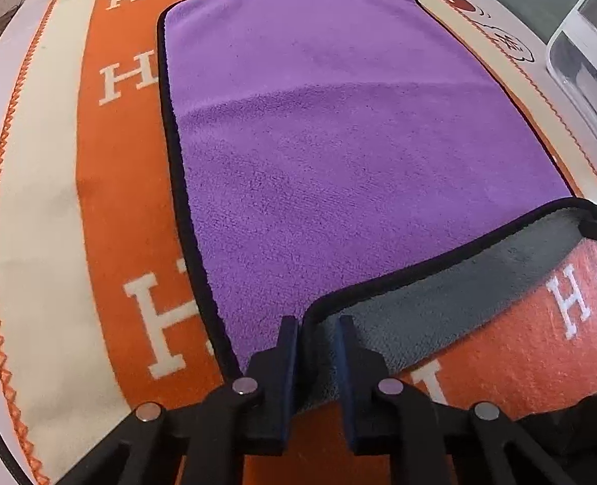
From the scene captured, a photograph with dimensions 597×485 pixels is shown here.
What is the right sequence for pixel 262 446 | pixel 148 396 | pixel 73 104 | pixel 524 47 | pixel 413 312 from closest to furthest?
pixel 262 446 → pixel 148 396 → pixel 413 312 → pixel 73 104 → pixel 524 47

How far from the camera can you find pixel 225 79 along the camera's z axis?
17.9 centimetres

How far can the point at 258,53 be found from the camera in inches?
7.58

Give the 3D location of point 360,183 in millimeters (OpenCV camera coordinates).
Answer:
(33, -31, 162)

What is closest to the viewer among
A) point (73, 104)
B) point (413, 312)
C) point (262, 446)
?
point (262, 446)

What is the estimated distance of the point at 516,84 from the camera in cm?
25.1

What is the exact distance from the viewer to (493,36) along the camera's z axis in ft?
0.982

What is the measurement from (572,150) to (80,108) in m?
0.452

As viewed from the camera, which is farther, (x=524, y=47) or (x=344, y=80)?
(x=524, y=47)

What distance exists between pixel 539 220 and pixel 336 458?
0.196m

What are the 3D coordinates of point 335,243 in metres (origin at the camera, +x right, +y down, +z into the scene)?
(0.018, 0.000, 0.148)

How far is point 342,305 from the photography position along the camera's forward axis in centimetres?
13.4

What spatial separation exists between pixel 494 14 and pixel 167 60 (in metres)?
0.533

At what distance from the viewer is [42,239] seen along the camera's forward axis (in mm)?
130

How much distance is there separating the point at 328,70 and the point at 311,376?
19.0cm

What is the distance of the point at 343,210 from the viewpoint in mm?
155

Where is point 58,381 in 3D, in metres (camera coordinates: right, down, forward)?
(-0.117, 0.066, 0.107)

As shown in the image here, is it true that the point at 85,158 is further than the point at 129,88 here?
No

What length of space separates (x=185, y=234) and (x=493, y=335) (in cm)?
17.0

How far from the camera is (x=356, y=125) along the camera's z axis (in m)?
0.178

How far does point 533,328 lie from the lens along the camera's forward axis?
0.490 ft

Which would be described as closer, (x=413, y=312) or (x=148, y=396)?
(x=148, y=396)

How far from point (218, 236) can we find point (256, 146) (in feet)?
0.179
